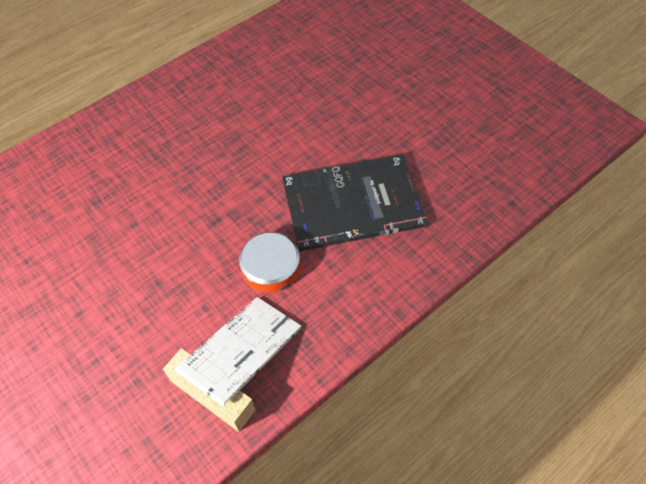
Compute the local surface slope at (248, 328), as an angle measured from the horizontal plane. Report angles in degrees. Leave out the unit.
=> 20
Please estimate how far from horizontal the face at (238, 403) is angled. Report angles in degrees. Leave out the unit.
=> 0
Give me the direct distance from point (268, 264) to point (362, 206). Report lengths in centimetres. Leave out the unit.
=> 18
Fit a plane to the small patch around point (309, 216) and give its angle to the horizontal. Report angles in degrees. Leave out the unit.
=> 0
